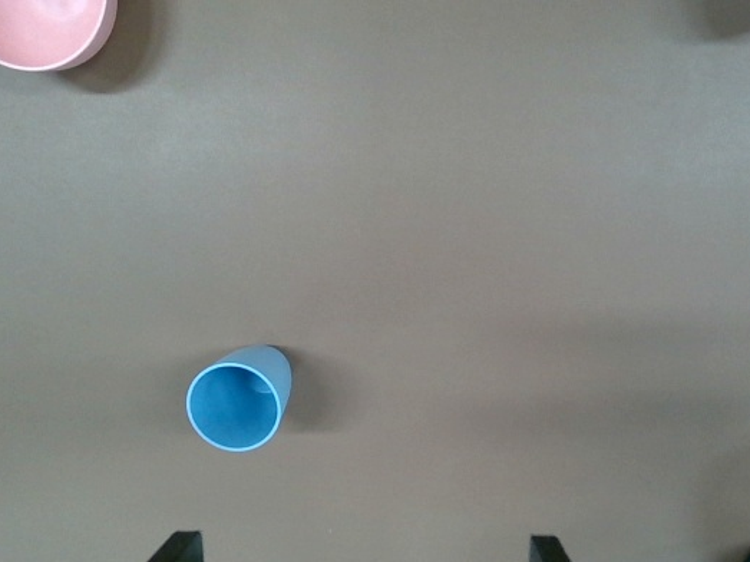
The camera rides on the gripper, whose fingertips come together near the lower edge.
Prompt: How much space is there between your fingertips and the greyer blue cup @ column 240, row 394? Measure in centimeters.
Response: 40.9 cm

